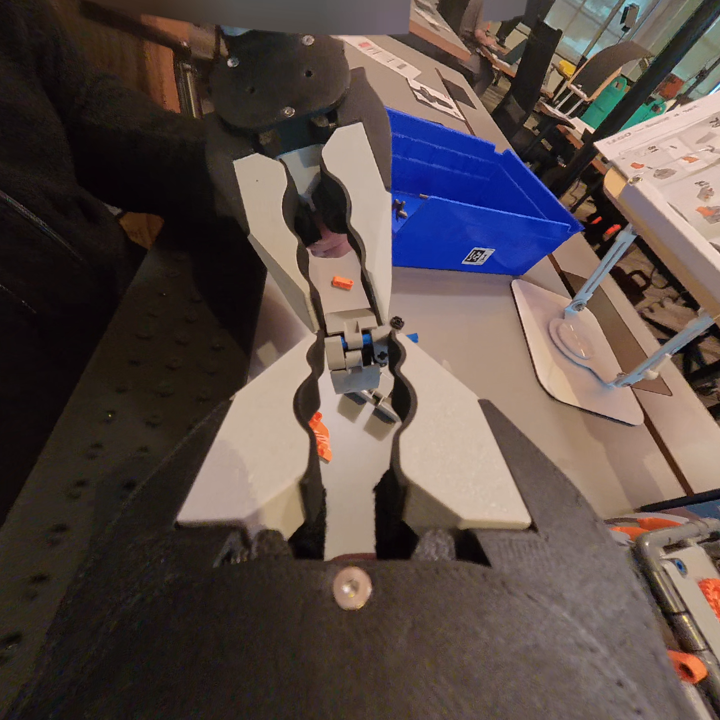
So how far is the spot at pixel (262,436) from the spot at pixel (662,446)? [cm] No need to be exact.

53 centimetres

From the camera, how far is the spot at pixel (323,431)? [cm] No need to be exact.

25 centimetres

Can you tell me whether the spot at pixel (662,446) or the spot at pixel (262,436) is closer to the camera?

the spot at pixel (262,436)

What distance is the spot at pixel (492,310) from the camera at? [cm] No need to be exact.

45 centimetres

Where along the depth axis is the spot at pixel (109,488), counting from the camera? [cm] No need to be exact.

17 centimetres

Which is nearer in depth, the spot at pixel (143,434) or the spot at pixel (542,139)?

the spot at pixel (143,434)

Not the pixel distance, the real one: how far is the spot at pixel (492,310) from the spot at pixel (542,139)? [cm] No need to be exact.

251 centimetres

